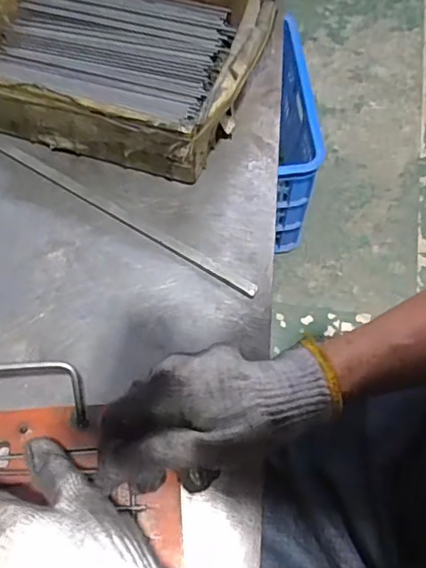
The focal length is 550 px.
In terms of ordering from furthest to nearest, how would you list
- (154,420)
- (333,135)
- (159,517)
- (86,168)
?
(333,135), (86,168), (159,517), (154,420)

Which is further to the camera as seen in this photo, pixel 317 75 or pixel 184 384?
pixel 317 75

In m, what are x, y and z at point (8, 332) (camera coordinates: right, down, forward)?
(-0.165, 0.039, 0.430)

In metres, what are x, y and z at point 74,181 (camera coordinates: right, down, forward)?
(-0.123, -0.090, 0.487)

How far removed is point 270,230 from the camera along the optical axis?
47.6 cm

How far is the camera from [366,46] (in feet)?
5.007

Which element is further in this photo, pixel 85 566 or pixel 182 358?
pixel 182 358

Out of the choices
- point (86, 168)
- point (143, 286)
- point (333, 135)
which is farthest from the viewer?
point (333, 135)

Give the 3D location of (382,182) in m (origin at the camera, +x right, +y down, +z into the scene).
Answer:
(0.398, -0.237, 1.346)

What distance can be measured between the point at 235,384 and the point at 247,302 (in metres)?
0.144

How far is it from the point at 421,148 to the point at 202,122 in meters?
1.105

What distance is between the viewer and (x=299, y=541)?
50.2cm

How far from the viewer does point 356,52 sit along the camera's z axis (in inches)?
60.00

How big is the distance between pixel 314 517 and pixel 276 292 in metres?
0.751

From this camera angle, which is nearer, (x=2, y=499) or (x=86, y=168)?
(x=2, y=499)

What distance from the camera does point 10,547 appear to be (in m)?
0.270

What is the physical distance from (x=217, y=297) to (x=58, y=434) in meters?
0.163

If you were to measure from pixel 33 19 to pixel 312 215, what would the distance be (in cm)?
87.1

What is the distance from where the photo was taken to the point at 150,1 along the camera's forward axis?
20.25 inches

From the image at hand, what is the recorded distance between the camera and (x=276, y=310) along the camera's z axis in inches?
47.54

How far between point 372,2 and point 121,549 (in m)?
1.684

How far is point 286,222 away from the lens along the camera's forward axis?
116.1 centimetres

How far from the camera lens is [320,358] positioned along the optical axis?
1.080 ft
